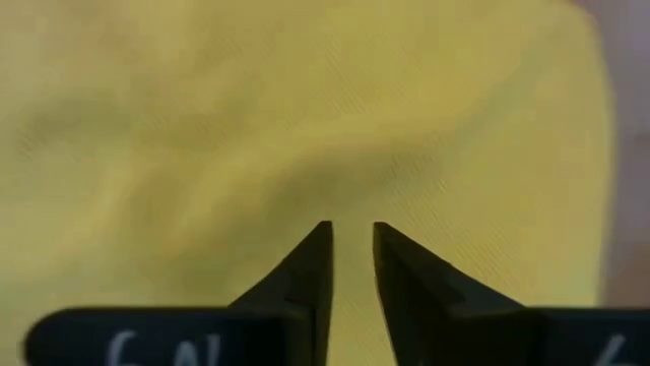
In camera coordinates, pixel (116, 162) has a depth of 11.2 centimetres.
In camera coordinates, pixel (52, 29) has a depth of 10.5 centimetres.
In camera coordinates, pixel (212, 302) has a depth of 12.1 centimetres.
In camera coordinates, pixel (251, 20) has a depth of 11.7 centimetres.
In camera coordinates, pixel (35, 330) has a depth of 3.5 centimetres.
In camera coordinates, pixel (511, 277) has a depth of 14.6 centimetres.
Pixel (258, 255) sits 12.3 centimetres from the camera.
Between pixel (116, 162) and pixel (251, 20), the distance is 6.8 centimetres.
